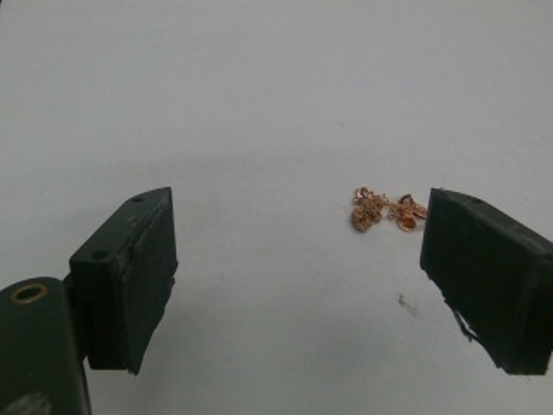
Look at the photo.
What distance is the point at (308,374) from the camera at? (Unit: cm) 11.0 cm.
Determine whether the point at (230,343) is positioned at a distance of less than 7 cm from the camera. Nope.
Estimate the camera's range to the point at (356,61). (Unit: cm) 20.9 cm.
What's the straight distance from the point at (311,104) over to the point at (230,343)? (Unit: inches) 4.7 in.
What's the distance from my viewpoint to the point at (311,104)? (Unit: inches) 7.2 in.
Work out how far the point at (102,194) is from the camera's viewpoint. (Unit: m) 0.137 m.
